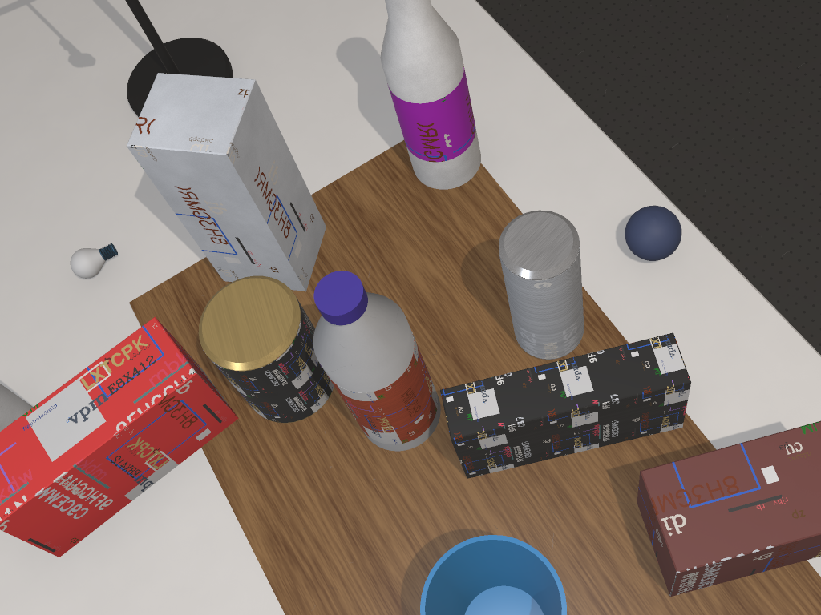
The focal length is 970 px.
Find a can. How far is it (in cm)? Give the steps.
Location: (543, 283)
Endpoints: (506, 286), (581, 283)
Size in pixels = sqrt((581 - 506)^2 + (286 - 283)^2) = 75 px
Physical size ≈ 5.1 cm
Depth = focal length * physical size / size in pixels = 970 * 5.1 / 75 = 66.0 cm
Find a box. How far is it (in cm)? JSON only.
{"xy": [105, 439], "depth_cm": 67.3}
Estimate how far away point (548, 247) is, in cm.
63.1
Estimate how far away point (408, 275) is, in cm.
79.6
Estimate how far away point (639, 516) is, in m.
0.674
